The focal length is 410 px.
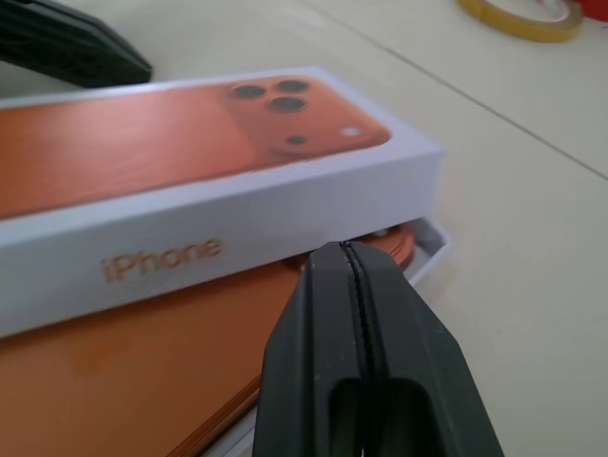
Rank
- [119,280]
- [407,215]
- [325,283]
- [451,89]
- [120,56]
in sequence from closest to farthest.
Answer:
[325,283] → [119,280] → [407,215] → [120,56] → [451,89]

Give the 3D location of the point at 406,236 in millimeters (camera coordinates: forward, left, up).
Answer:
(146, -37, -3)

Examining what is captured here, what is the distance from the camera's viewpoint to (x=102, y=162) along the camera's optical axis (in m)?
0.115

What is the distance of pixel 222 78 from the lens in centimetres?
16.5

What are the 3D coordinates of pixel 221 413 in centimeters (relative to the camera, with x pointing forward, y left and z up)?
(9.6, 1.9, -4.4)

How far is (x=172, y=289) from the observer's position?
11.3 cm

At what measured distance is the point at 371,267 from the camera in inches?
3.08

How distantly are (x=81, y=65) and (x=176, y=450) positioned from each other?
17.1 cm

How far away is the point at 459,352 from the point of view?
6.4cm

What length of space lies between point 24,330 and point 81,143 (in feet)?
0.181

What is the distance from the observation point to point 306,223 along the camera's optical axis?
0.400 ft

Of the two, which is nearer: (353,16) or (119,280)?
(119,280)

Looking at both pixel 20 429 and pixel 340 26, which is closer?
pixel 20 429

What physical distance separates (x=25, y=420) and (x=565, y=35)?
396 mm

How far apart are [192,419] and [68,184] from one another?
0.067m

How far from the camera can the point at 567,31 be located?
312 millimetres

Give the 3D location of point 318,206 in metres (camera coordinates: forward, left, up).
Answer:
(0.123, -0.004, 0.007)

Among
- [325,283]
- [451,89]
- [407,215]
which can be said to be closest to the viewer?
[325,283]

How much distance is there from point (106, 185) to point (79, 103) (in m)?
0.055

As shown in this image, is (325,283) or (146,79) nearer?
(325,283)

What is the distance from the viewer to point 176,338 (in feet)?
0.350

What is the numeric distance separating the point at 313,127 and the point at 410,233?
5.2 cm

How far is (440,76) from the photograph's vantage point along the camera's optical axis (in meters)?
0.253
